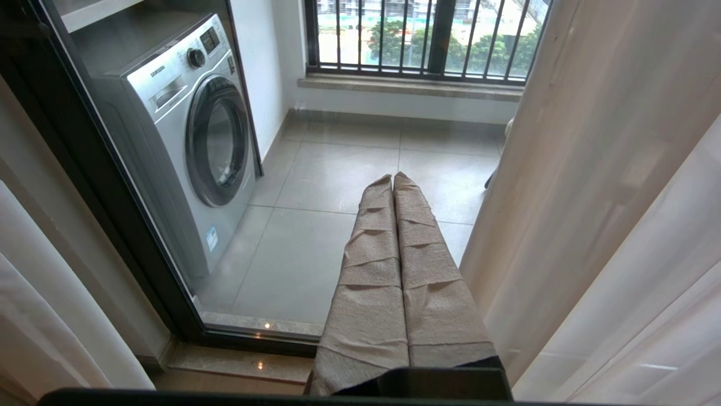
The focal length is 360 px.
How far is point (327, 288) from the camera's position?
107.5cm

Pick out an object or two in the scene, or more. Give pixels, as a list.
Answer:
- washing machine [186, 130]
